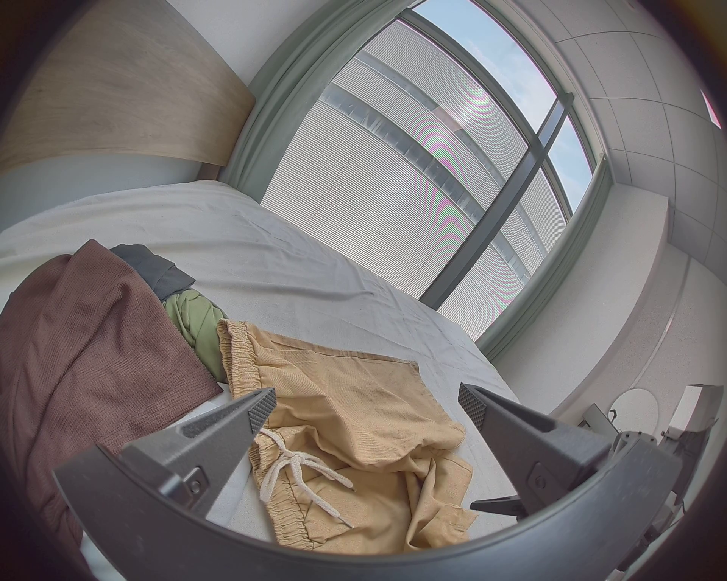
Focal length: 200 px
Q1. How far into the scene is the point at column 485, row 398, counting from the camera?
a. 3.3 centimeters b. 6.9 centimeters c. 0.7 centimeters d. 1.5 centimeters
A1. b

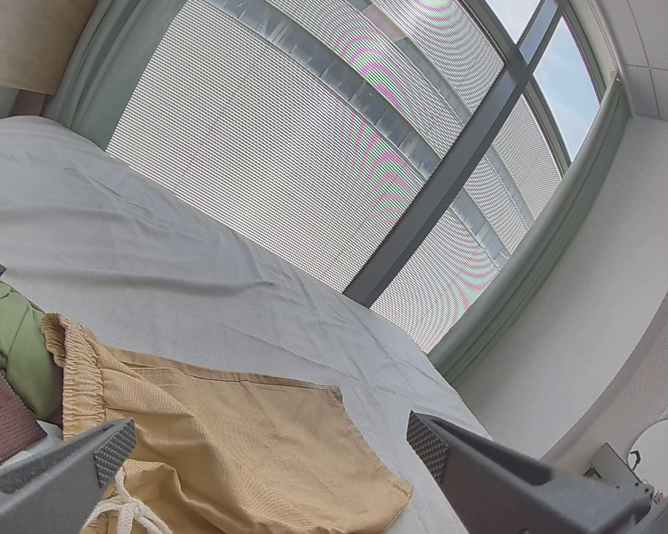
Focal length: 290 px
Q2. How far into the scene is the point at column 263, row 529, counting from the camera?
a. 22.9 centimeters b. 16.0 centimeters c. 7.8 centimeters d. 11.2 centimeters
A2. b

